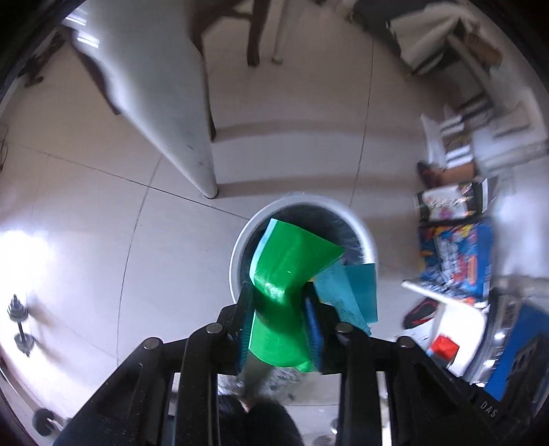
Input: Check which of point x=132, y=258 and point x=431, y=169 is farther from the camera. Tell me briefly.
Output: Point x=431, y=169 is further away.
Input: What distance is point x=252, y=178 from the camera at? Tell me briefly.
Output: Close to 58.6 cm.
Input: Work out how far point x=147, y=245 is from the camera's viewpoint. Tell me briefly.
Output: 52.0 cm or so.
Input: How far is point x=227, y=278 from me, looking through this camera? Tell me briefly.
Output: Maybe 56.6 cm.
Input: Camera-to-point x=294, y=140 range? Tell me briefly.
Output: Depth: 61.4 cm.
